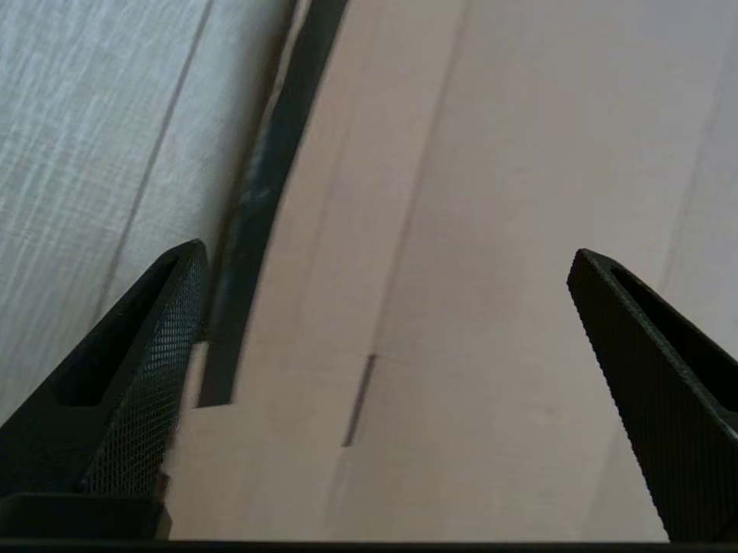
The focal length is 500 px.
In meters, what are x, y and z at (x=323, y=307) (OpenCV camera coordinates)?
(-0.018, 0.012, 0.197)

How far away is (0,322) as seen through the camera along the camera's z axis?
13.7 cm

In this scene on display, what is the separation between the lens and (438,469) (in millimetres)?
226

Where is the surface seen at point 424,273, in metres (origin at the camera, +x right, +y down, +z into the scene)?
(0.023, -0.001, 0.214)

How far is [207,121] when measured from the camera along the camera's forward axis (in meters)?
0.166

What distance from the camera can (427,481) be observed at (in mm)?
225

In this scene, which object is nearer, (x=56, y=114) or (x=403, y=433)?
(x=56, y=114)

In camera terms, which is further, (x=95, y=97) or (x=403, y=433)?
(x=403, y=433)

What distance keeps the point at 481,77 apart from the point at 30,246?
0.180 meters

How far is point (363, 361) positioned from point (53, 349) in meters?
0.112

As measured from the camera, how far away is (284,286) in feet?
0.623

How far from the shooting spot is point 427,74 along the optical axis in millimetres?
205

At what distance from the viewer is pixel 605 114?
24.1 cm

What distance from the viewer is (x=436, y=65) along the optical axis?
20.6 cm

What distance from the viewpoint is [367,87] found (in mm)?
194

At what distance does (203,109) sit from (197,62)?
15 mm

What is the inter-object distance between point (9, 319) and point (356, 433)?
0.133 metres

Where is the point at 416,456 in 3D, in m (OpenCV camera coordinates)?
(0.021, 0.080, 0.222)

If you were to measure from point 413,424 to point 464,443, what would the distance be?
1.16 inches

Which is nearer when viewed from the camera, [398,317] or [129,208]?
[129,208]
